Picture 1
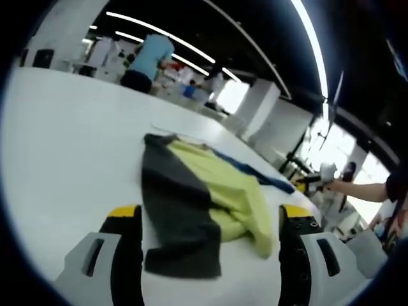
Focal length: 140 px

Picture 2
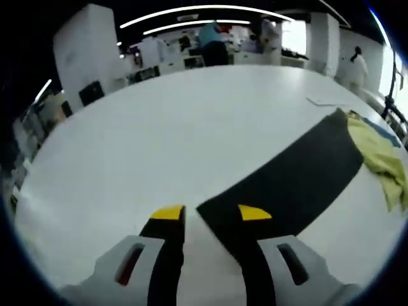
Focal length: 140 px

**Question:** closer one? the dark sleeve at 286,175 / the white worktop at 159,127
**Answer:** dark sleeve

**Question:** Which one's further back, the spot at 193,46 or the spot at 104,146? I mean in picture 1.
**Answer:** spot at 193,46

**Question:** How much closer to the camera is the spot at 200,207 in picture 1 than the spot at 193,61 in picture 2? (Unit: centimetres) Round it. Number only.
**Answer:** 170

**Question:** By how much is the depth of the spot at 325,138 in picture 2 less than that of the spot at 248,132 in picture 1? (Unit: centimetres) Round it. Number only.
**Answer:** 397

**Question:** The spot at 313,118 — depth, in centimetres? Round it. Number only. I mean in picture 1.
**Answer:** 83

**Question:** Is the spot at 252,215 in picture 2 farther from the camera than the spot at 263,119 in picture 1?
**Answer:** No.

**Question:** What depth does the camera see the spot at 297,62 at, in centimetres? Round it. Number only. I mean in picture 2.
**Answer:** 167

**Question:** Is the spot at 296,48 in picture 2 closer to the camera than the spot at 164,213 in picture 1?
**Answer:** No.

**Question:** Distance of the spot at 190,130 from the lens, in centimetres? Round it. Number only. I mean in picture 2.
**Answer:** 24

